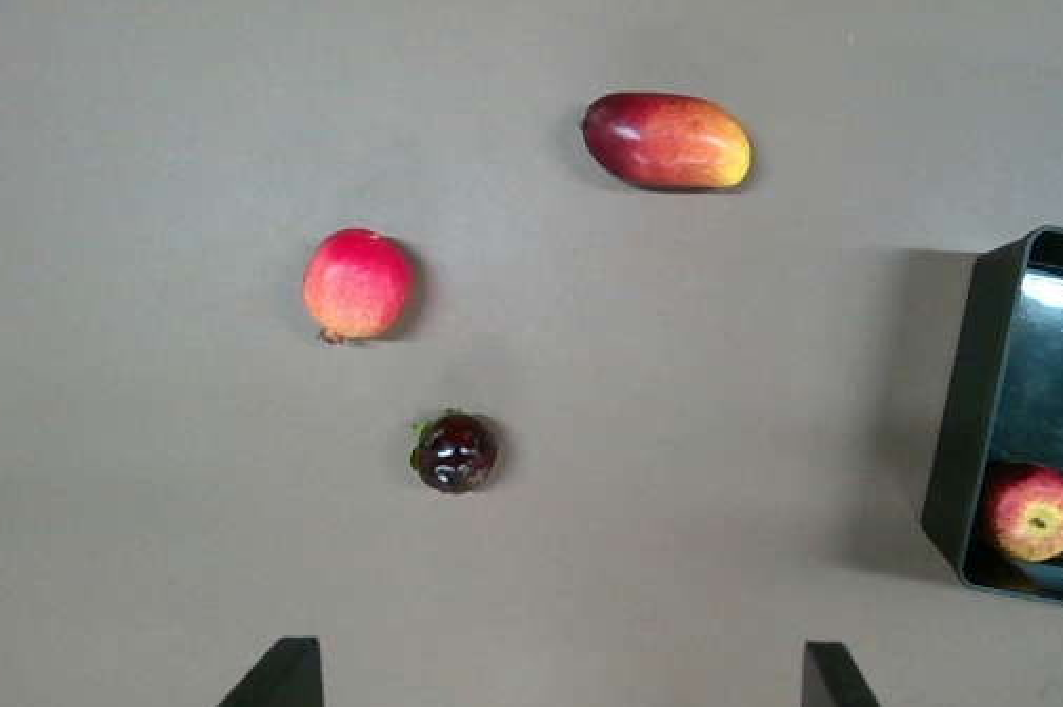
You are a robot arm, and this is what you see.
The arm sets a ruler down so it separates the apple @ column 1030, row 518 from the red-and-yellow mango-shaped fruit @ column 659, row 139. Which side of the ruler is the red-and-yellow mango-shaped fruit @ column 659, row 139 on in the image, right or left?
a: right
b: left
b
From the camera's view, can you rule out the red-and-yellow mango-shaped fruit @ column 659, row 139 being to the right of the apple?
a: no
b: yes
b
